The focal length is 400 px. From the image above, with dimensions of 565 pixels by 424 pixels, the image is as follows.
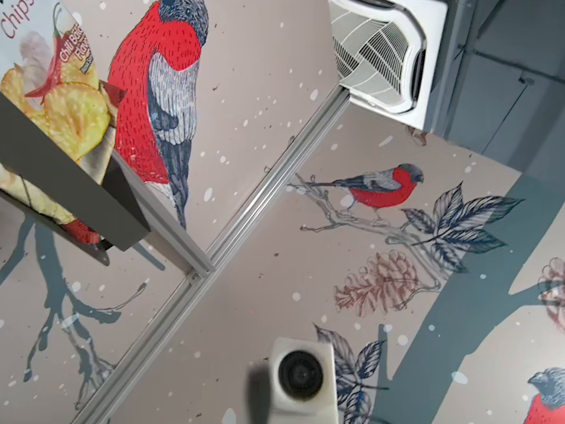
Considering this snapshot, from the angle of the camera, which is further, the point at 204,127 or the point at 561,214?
the point at 561,214

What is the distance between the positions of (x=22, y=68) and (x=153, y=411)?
67.1 centimetres

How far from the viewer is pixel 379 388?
71.3cm

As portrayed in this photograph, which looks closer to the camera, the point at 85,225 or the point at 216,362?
the point at 85,225

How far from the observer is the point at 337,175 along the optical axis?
91.2 cm

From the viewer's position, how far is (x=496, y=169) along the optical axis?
83.9 cm

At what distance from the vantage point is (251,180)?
883mm

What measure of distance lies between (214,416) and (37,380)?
315 millimetres

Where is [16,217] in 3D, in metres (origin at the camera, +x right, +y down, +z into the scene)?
(-0.339, 0.007, 0.484)

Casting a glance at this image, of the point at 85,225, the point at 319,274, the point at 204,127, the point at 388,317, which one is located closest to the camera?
the point at 85,225

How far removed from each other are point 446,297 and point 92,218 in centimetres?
63.5

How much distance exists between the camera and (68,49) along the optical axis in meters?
0.337

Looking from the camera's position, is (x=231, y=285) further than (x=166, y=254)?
Yes

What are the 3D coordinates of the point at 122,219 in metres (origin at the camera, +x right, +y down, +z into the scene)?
(-0.163, 0.007, 0.393)

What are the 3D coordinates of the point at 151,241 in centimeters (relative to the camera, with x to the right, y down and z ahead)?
(-24.1, 5.1, 71.2)

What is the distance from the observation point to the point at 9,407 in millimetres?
608

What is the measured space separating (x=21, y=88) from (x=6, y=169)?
5.9 centimetres

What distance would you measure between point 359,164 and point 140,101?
516mm

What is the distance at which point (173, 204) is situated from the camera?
0.713 metres

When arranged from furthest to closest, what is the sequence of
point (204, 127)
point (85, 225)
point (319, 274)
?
1. point (319, 274)
2. point (204, 127)
3. point (85, 225)

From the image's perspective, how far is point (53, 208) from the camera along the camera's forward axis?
13.16 inches

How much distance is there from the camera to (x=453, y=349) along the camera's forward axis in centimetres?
71.9

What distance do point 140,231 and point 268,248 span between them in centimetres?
46.4
